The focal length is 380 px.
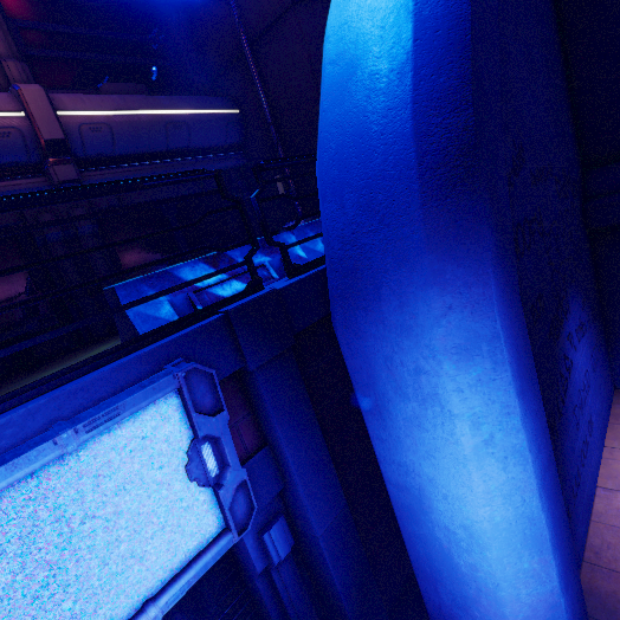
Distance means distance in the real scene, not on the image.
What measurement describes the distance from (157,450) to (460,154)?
114 inches

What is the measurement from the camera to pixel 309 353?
4372 millimetres

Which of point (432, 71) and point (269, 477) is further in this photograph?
point (269, 477)

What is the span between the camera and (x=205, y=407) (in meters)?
2.81

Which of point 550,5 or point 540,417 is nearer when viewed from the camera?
point 540,417

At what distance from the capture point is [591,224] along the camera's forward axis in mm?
6749

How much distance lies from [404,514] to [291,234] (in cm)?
358

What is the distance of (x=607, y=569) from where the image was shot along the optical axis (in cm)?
465

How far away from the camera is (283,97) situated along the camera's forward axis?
899cm

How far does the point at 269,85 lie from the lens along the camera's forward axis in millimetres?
9135

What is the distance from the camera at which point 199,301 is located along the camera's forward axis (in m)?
4.13

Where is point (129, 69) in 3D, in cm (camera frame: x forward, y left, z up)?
(941, 443, 593)

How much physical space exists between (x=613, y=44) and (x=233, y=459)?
8.65 meters

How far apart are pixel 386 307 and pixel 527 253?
7.88ft

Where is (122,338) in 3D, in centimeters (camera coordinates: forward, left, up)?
(396, 193, -30)

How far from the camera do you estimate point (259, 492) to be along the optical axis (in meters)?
3.68

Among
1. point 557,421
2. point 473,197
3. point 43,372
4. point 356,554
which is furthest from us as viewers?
point 43,372

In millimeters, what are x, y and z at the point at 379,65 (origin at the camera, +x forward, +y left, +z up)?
(2903, -538, 1890)

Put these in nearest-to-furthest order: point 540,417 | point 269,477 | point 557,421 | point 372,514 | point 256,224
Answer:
point 540,417 < point 269,477 < point 557,421 < point 372,514 < point 256,224

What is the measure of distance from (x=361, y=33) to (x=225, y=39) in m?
8.19

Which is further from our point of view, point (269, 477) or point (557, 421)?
point (557, 421)

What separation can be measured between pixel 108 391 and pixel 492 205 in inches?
118

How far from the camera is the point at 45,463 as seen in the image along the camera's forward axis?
6.80 feet
